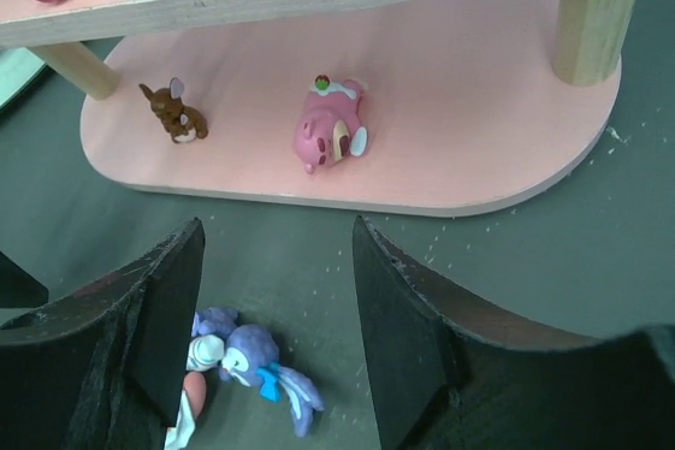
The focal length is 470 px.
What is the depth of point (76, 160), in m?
0.43
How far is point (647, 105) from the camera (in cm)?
25.8
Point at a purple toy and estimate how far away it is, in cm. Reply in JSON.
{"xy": [250, 360], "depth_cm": 25.2}
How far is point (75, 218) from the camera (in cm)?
39.9
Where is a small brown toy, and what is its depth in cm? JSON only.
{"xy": [184, 122], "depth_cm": 32.9}
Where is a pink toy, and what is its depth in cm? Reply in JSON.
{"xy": [331, 134], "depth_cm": 26.3}
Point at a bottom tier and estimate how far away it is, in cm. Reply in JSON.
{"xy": [475, 128], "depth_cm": 26.1}
